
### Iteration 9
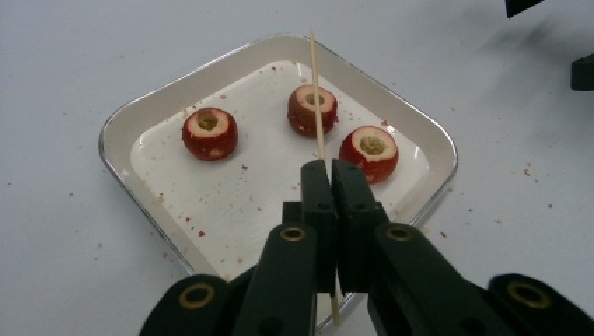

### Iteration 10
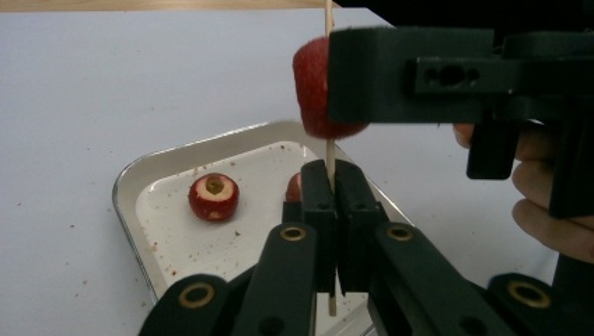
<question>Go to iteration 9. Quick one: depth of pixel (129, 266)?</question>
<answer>From where the picture was taken, pixel (129, 266) is about 13.7 cm away.</answer>
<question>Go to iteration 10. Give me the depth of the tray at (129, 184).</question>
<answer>The tray at (129, 184) is at a depth of 17.5 cm.</answer>
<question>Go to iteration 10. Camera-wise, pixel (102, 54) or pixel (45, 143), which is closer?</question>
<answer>When pixel (102, 54) and pixel (45, 143) are compared by distance to the camera, the closer is pixel (45, 143).</answer>
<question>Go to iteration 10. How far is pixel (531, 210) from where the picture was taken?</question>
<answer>The range from the camera to pixel (531, 210) is 12.5 cm.</answer>
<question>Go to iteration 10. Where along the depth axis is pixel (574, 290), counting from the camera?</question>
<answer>The estimated depth of pixel (574, 290) from the camera is 12.3 cm.</answer>
